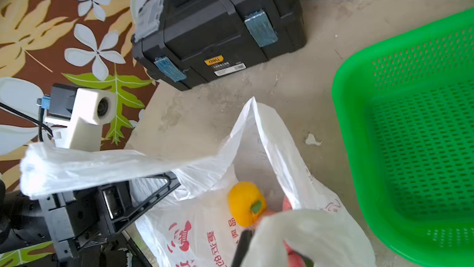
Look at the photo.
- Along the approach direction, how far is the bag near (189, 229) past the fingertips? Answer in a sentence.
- The fingertips would draw level with the bag near (189, 229) after a forward move of 103 millimeters.
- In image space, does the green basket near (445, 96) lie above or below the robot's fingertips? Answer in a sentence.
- The green basket near (445, 96) appears above the robot's fingertips in the photo.
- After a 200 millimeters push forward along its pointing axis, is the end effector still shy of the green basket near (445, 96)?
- yes
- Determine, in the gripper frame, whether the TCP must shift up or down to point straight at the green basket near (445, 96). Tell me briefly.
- Move down.
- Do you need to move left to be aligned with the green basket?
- no
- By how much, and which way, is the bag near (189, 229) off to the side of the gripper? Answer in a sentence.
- The lateral shift required before the jaws line up with the bag near (189, 229) is 71 millimeters to the left.
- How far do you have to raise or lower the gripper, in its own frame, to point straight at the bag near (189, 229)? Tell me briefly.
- Go 125 millimeters down.
